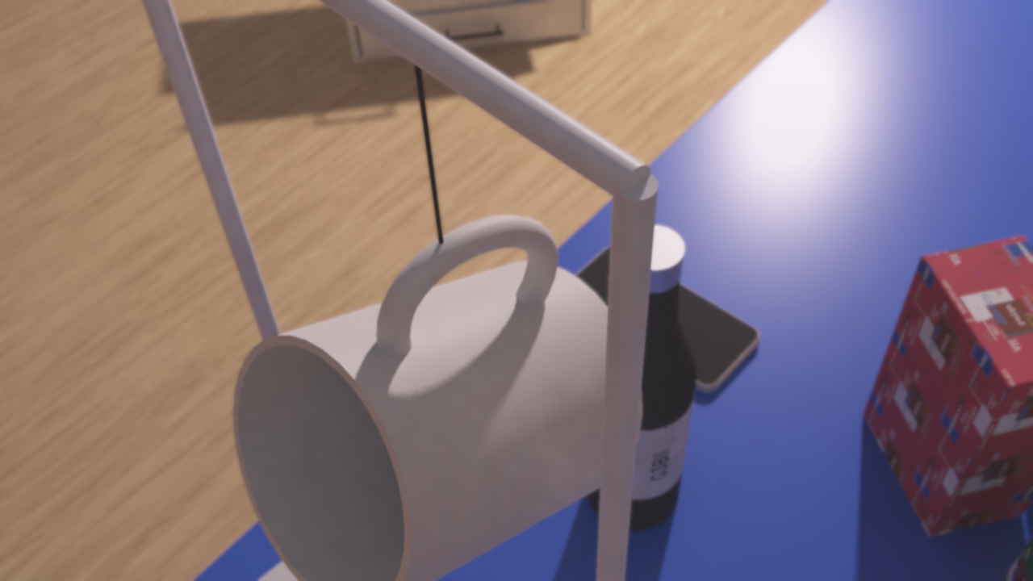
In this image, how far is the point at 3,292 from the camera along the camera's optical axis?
2010 millimetres

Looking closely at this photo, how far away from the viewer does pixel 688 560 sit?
656 mm

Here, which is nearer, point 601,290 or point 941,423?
point 941,423

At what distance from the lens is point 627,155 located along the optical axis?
21.3 cm

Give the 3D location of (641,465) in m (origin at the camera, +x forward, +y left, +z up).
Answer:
(0.611, -0.072, -0.101)

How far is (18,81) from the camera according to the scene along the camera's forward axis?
2.441 metres

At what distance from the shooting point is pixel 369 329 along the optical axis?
315 millimetres

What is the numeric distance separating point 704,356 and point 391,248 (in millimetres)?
1358

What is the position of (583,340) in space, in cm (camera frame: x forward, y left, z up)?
(34.8, -2.2, -1.6)

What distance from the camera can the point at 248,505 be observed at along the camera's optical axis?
168.7 cm

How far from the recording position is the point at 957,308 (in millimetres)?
575

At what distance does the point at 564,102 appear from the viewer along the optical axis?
2317mm

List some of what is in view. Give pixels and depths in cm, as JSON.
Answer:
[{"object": "box", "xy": [961, 387], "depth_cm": 58.6}]

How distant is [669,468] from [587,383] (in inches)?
11.75

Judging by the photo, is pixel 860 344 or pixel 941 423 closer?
pixel 941 423

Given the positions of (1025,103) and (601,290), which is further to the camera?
(1025,103)

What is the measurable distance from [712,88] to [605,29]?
12.59 inches

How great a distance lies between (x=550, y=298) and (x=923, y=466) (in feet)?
1.288
